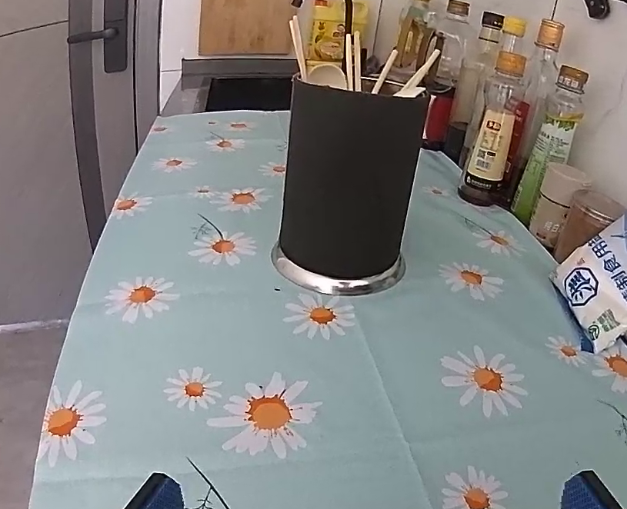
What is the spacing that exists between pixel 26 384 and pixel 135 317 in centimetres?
137.8

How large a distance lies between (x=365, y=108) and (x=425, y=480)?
9.61 inches

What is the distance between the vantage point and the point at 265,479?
0.781 ft

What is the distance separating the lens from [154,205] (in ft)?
1.691

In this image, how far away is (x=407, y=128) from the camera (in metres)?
0.338

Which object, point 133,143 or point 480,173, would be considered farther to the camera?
point 133,143

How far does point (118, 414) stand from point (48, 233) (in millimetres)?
1403

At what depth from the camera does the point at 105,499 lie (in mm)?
217

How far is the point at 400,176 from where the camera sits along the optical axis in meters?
0.360

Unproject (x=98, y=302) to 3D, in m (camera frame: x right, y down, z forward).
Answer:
(-0.179, 0.032, 0.364)

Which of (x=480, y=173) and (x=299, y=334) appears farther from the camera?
(x=480, y=173)

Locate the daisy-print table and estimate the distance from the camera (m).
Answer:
(374,401), 0.292 m

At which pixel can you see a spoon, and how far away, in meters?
[327,74], 0.383 meters

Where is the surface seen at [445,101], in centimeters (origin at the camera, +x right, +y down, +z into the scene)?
(19.9, -24.9, 71.0)

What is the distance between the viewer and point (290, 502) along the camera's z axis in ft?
0.740

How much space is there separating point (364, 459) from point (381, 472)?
0.043ft

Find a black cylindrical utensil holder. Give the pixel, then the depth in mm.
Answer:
[347, 186], 351 mm

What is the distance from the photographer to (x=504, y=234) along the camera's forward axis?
518 mm

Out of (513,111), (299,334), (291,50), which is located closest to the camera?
(299,334)

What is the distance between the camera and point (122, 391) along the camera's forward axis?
285mm
